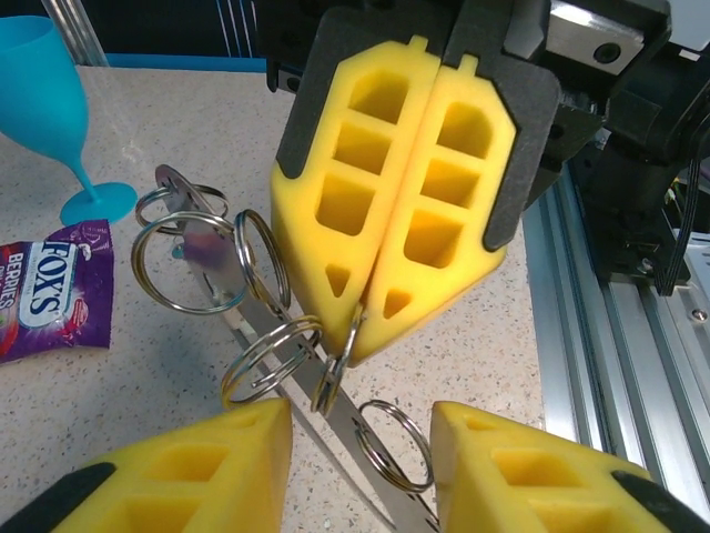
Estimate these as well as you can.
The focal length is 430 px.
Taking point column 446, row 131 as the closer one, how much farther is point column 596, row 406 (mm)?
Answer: 195
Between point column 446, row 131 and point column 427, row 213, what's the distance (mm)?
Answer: 20
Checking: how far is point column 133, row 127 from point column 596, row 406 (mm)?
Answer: 586
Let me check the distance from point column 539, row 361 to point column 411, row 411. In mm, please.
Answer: 103
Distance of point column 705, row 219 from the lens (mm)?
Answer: 396
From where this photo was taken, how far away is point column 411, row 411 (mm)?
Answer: 287
